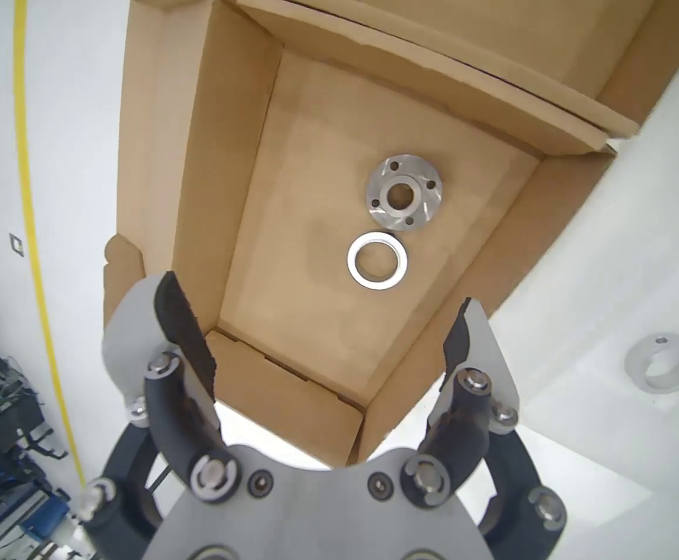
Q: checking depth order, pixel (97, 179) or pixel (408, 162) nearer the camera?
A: pixel (408, 162)
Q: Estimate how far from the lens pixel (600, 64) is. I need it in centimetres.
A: 16.5
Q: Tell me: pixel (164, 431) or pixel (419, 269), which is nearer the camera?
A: pixel (164, 431)
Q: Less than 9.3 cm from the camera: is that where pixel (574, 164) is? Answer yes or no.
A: no
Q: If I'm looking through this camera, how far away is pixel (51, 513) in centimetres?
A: 240.9
